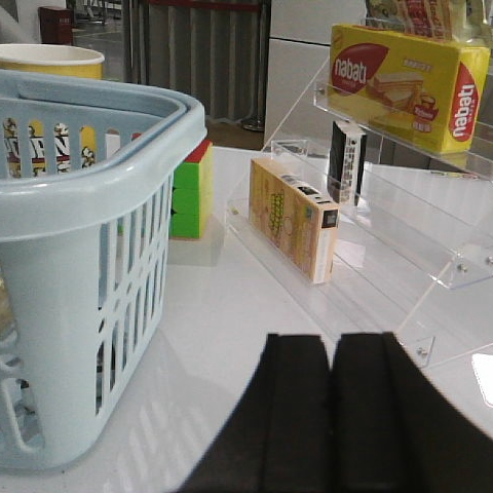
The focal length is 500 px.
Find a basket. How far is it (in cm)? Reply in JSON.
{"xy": [89, 196], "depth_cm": 20.5}
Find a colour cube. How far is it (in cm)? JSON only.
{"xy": [192, 189], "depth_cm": 54.0}
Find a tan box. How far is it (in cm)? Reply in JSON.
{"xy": [295, 216], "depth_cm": 51.0}
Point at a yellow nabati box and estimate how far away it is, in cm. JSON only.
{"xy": [412, 83], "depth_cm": 46.9}
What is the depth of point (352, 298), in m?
0.498
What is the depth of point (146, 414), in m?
0.341
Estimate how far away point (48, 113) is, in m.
0.380
